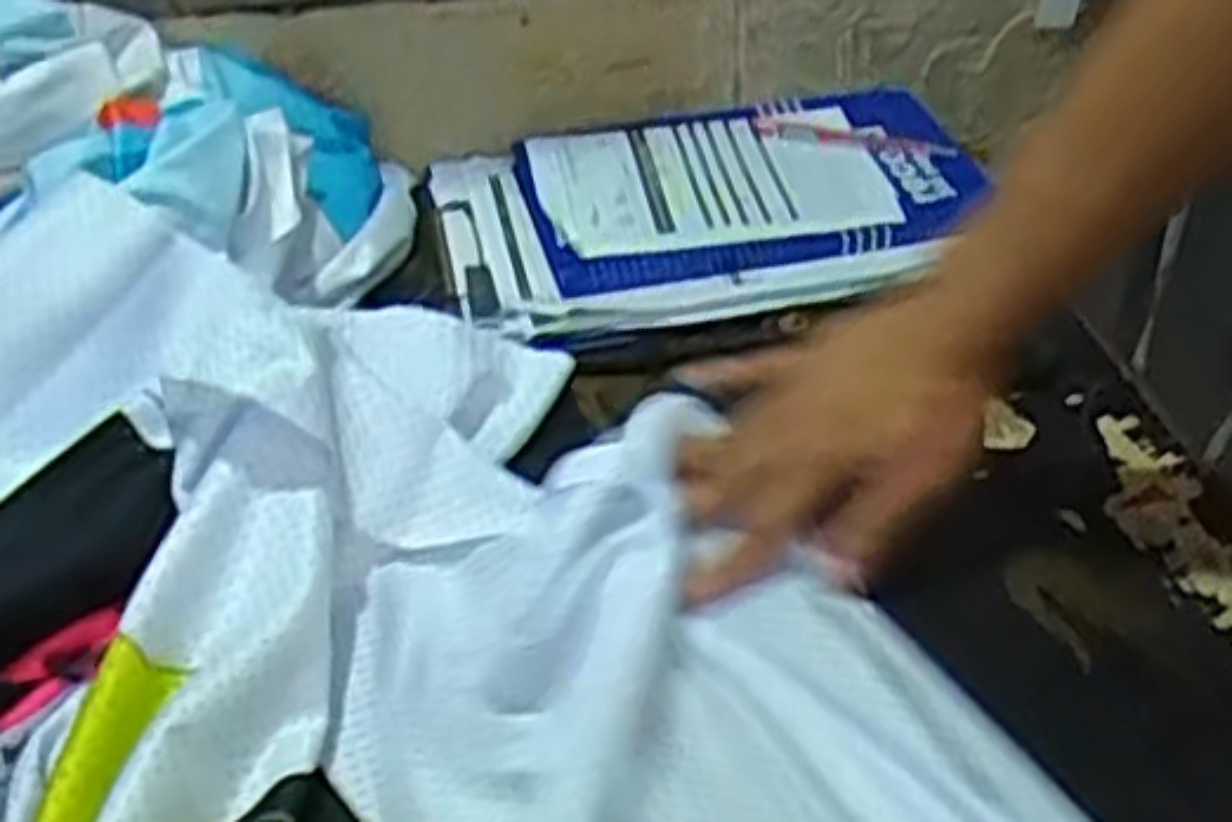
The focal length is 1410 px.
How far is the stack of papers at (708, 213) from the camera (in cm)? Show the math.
Edges: (444, 256), (985, 174)
Real span ~ 35.1 cm
Span in pixels = sqrt((985 - 444)**2 + (256 - 174)**2) = 547 px
Depth = focal length * real span / span in pixels = 1410 * 35.1 / 547 = 90.5 cm
